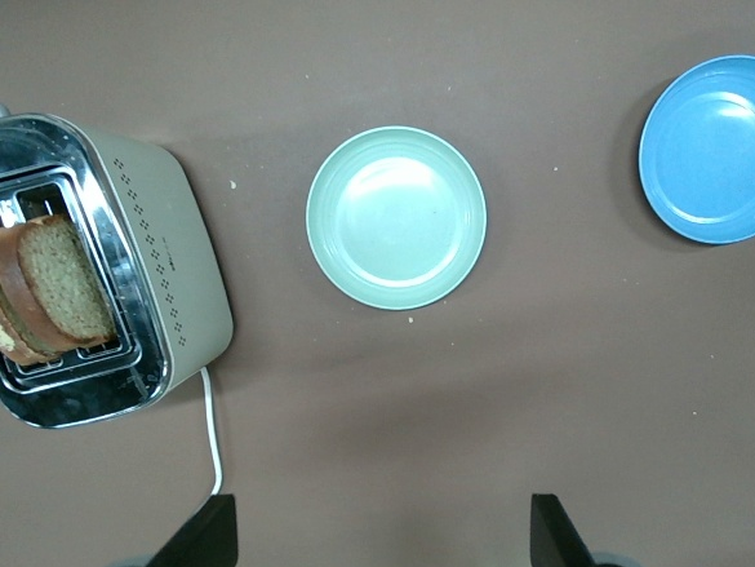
Prompt: If the toaster is the target, which direction of camera turn would correct the aim, left or right?
Response: left

Prompt: Moving the toaster away from the photo's centre by pulling: which side is the puller on, left or right?
Response: left

